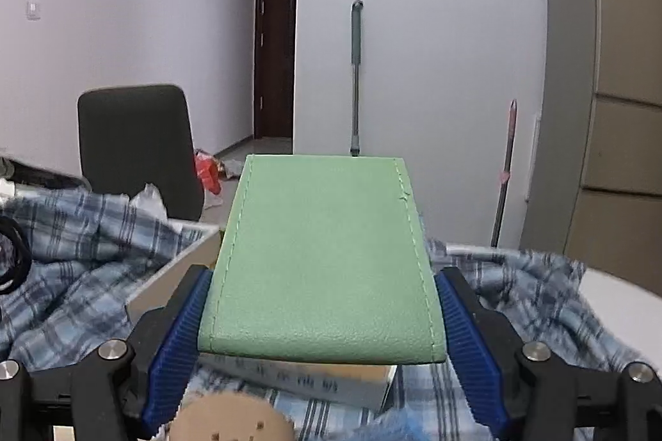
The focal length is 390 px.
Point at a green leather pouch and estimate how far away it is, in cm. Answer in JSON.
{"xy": [322, 274], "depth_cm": 11.9}
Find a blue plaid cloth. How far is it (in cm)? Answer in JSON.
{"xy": [95, 246], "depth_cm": 41.3}
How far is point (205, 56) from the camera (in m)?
3.224
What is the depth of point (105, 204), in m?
0.454
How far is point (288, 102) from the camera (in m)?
4.258
